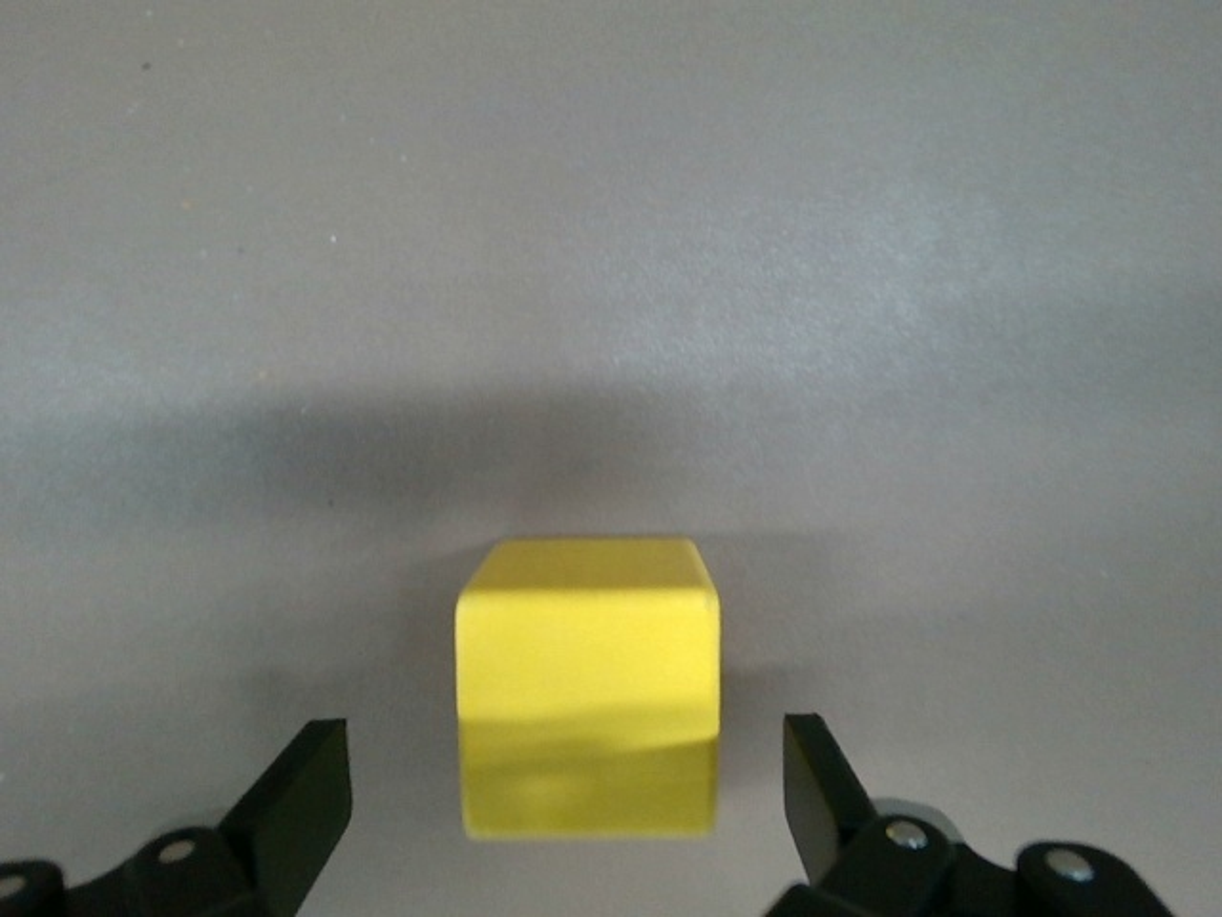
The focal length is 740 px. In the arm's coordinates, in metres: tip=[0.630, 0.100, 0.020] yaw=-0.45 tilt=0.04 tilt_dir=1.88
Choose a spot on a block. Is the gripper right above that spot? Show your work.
Block: pixel (589, 682)
Going straight down, the gripper lands at: (567, 730)
Gap right in the image ≈ 0.007 m
Gap up in the image ≈ 0.020 m
Image right, in the arm's axes = (cos(yaw), sin(yaw)) = (cos(-0.45), sin(-0.45)) = (0.900, -0.435)
Image up, in the arm's axes = (-sin(yaw), cos(yaw)) = (0.435, 0.900)
Move = gap right × image right + gap up × image up = 0.007 × (0.900, -0.435) + 0.020 × (0.435, 0.900) = (0.015, 0.015) m
Goal = tip + move = (0.630, 0.100) + (0.015, 0.015) = (0.645, 0.115) m
Distance to move = √(0.015² + 0.015²) = 0.021 m
Lined up (within 0.02 m)? 0.021 ≥ 0.02, so no
